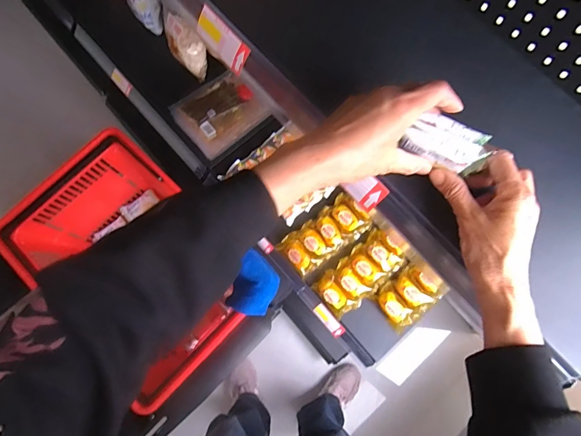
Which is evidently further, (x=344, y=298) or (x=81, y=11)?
(x=81, y=11)

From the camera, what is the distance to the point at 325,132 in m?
0.31

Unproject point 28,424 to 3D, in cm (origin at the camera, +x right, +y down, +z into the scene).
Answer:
(-14.3, 11.2, 19.5)

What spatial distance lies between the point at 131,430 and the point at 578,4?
89.3 cm

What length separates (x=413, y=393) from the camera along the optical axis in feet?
5.32

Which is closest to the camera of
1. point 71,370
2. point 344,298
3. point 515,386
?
point 71,370

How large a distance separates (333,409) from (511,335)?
928 millimetres

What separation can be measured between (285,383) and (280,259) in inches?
21.51

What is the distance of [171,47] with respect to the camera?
3.251 feet

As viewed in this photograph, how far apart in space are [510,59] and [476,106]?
0.230 feet

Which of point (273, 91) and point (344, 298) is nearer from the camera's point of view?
point (273, 91)

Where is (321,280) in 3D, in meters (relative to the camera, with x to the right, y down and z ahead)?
(0.079, 0.161, 0.921)

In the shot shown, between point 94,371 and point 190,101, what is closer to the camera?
point 94,371

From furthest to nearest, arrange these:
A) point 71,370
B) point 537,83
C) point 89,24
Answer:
point 89,24 → point 537,83 → point 71,370

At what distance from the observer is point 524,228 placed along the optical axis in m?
0.34

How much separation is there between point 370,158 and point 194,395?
58.8 cm

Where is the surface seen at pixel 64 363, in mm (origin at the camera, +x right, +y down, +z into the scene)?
(-140, 91, 223)

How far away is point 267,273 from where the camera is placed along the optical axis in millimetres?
663

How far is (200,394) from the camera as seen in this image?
0.68 meters

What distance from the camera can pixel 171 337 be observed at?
297mm

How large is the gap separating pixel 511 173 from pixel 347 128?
6.22 inches

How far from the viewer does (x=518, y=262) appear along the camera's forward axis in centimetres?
33.7

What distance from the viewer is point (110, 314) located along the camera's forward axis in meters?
0.24
